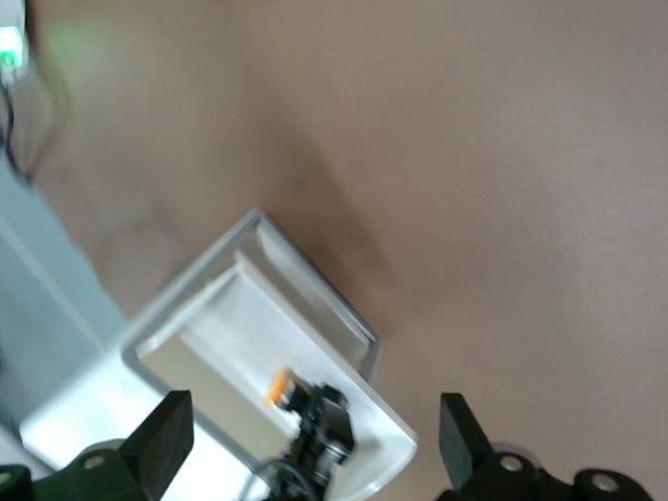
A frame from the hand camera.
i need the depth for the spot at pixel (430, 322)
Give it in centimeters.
The camera is 61.1 cm from the spot at pixel (430, 322).
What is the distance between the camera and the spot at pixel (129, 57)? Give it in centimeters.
Around 54.5 cm.
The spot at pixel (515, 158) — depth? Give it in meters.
That's 0.452 m.
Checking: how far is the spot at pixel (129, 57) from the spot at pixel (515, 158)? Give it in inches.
Straight line: 19.4 in.
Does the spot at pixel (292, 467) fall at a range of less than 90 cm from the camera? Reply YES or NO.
YES
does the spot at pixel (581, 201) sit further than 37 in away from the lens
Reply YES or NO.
NO
